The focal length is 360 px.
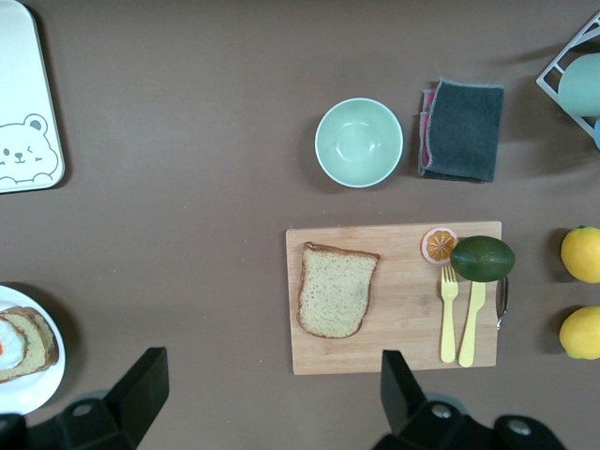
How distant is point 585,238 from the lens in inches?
20.51

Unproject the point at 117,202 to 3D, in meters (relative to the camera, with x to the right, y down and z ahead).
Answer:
(-0.287, -0.037, 0.561)

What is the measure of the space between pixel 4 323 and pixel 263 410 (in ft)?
1.369

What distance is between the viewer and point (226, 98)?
1.760 ft

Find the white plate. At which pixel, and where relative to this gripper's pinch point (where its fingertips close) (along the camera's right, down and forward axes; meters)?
[29,394], offset (-0.437, 0.215, 0.426)

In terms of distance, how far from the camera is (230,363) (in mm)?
598

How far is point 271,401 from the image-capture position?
23.92 inches

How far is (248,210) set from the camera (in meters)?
0.560

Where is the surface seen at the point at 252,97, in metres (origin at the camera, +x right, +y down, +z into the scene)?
(-0.073, -0.190, 0.536)

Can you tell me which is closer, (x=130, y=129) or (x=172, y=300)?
(x=130, y=129)

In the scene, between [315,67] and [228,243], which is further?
[228,243]

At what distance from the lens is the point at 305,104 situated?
53.7 centimetres

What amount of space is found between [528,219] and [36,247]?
77.6 centimetres

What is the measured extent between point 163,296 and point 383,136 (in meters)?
0.421

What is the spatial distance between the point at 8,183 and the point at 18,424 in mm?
579

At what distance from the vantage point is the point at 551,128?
0.538m

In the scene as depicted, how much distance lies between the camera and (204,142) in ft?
1.791
